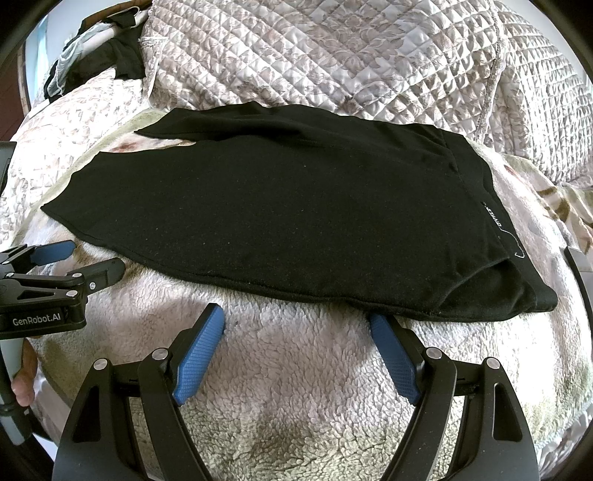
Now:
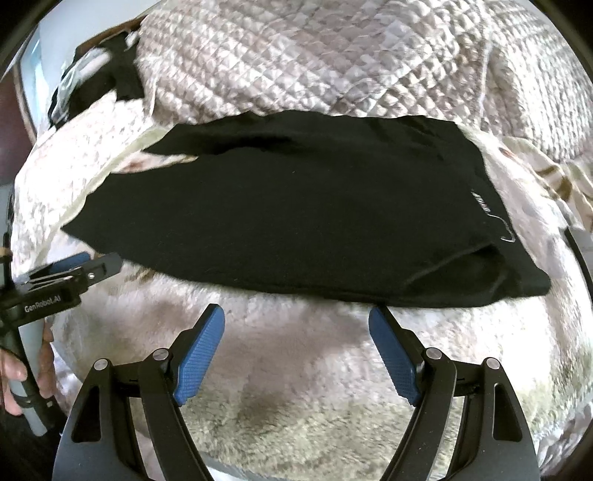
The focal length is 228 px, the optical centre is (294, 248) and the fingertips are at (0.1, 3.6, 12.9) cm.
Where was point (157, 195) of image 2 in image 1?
[150, 178]
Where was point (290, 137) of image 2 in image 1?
[299, 130]
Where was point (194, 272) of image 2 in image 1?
[190, 271]
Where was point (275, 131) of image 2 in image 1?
[283, 122]
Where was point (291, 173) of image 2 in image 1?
[295, 168]
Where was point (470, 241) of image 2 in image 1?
[489, 255]
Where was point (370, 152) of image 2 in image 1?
[380, 155]
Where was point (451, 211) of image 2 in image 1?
[468, 222]
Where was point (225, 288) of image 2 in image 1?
[225, 292]
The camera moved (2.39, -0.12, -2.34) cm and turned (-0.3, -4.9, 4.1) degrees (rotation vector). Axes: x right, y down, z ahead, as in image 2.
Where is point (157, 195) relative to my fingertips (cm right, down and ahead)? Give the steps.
Match in image 1: (150, 178)
Lens distortion: too large to triangulate
Depth ≈ 23.5 cm
Right of the camera ≈ -16.6 cm
Down from the camera ≈ -6.3 cm
From the fingertips = (right, down, depth) − fingertips = (-16.6, -6.3, 23.5) − (0.1, 3.6, 12.9) = (-16.7, -9.9, 10.6) cm
Between the fingers? no
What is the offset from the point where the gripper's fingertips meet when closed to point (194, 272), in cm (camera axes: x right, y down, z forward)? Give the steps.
Match in image 1: (190, 271)
Lens distortion: too large to triangulate
Depth ≈ 15.5 cm
Right of the camera ≈ -7.4 cm
Down from the camera ≈ 1.8 cm
From the fingertips = (right, down, depth) − fingertips = (-7.4, 1.8, 15.5) − (0.1, 3.6, 12.9) = (-7.5, -1.8, 2.6) cm
Between the fingers? no
